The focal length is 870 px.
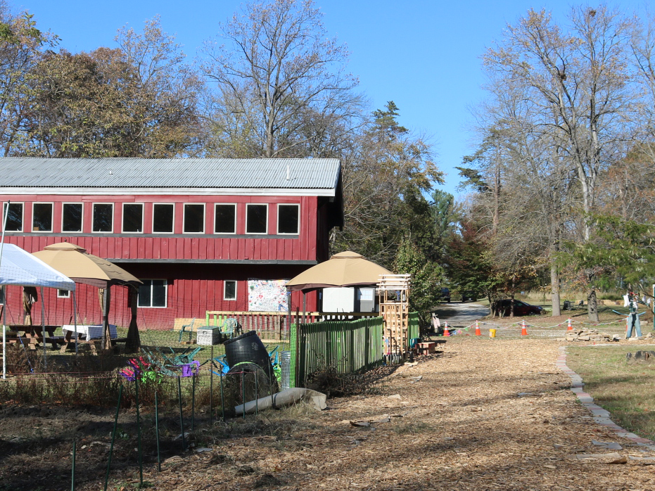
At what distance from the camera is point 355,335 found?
1369cm

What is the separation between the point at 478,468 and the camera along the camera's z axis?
20.6 feet

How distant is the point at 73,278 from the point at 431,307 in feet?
48.0

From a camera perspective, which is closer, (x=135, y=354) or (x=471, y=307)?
(x=135, y=354)

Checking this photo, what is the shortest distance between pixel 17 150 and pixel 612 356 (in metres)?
31.8

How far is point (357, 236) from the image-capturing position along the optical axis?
40527 mm

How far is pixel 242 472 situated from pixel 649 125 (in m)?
30.0

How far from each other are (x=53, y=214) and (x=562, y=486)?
25145 millimetres

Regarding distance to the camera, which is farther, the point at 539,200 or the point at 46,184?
the point at 539,200

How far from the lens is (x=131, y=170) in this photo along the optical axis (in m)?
30.1

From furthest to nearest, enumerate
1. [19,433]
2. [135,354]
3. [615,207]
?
[615,207] → [135,354] → [19,433]

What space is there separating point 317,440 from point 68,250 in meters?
11.1

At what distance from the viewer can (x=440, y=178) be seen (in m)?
47.9

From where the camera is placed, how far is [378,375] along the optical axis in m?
13.5

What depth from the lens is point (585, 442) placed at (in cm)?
745

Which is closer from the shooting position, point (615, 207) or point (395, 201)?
point (615, 207)

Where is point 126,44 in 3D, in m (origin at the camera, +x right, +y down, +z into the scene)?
(-9.77, -9.75, 42.19)

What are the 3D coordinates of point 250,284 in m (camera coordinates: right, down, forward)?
(-2.51, 1.26, 28.20)

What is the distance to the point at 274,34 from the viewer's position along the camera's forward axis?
39654 millimetres

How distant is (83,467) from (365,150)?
38171 millimetres

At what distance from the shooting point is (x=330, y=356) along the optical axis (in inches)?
470

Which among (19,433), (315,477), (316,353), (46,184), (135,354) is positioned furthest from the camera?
(46,184)

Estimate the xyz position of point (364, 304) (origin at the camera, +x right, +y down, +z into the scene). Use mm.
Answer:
(1326, 2136, 31744)
